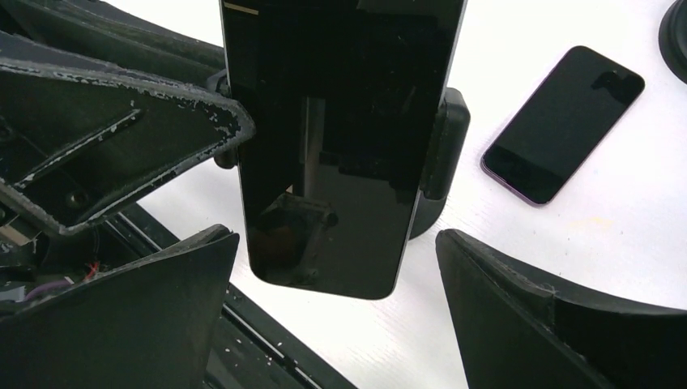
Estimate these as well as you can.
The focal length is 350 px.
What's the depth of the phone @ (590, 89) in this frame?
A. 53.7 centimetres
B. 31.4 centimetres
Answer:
B
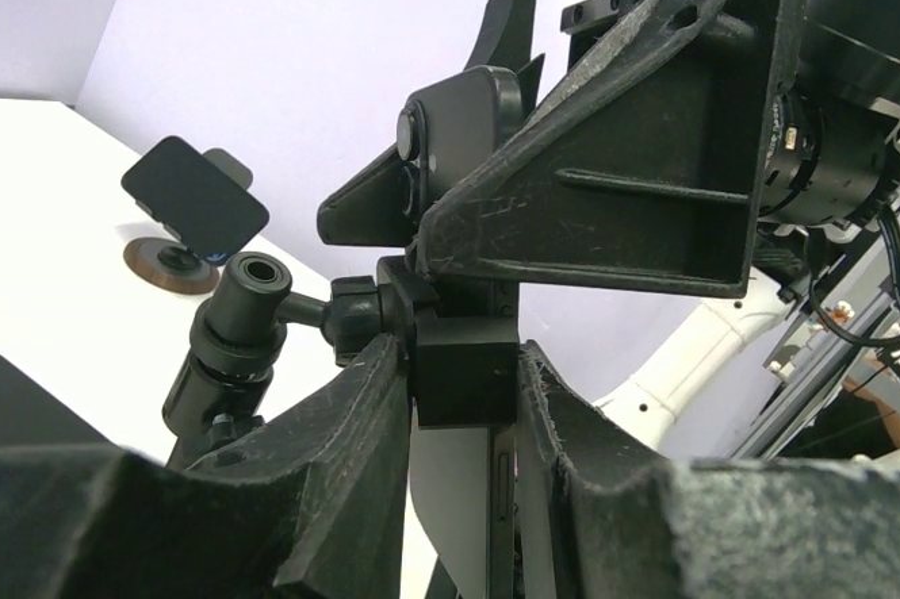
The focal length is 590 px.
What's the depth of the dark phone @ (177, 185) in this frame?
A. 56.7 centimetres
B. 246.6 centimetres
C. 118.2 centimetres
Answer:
A
